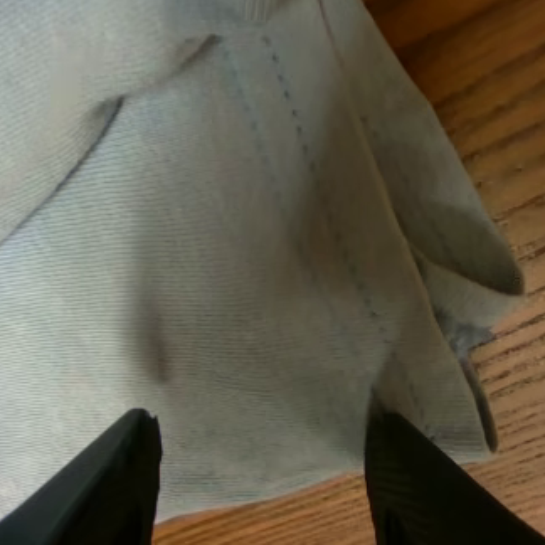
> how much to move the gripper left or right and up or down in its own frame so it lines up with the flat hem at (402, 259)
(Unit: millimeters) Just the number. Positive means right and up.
24, 29
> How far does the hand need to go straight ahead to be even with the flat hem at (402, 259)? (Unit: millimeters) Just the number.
12
